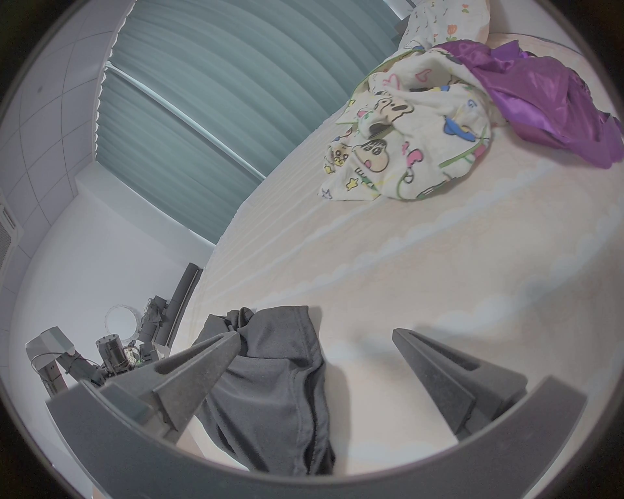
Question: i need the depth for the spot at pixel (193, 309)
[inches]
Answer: 27.9 inches.

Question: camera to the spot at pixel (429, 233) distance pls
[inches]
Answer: 4.8 inches.

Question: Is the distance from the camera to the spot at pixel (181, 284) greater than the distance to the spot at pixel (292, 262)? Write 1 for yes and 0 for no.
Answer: 1

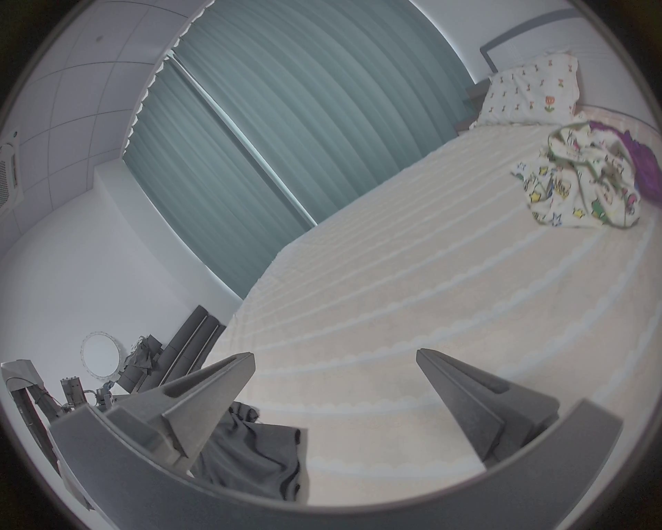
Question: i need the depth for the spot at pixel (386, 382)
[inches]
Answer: 7.9 inches.

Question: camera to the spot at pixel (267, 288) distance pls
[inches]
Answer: 33.4 inches.

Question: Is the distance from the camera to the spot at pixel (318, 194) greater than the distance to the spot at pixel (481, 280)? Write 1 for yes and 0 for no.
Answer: 1

